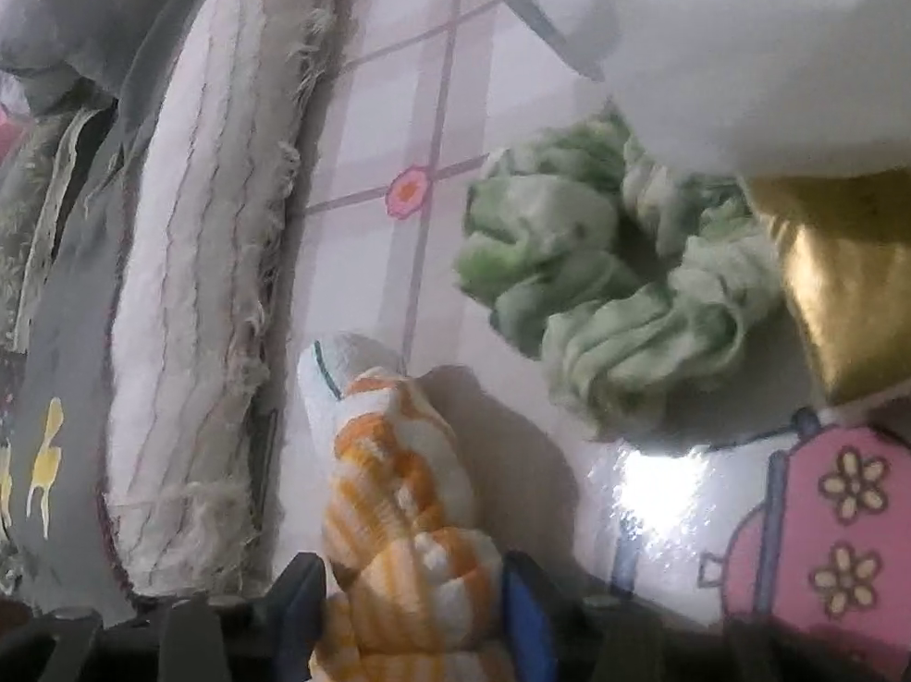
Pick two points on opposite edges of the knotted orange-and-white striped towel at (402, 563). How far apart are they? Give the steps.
Physical size ~ 3.2 cm
Endpoints: (333, 574), (496, 549)
Size in pixels = sqrt((496 - 333)**2 + (574 - 549)**2) = 165 px
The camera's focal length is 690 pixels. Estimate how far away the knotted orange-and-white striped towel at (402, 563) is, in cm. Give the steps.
Depth = focal length * physical size / size in pixels = 690 * 3.2 / 165 = 13.4 cm
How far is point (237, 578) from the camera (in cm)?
25.0
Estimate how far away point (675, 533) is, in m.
0.145
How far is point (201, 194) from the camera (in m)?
0.270
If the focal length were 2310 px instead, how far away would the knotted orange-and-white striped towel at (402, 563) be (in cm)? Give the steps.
Depth = focal length * physical size / size in pixels = 2310 * 3.2 / 165 = 44.8 cm
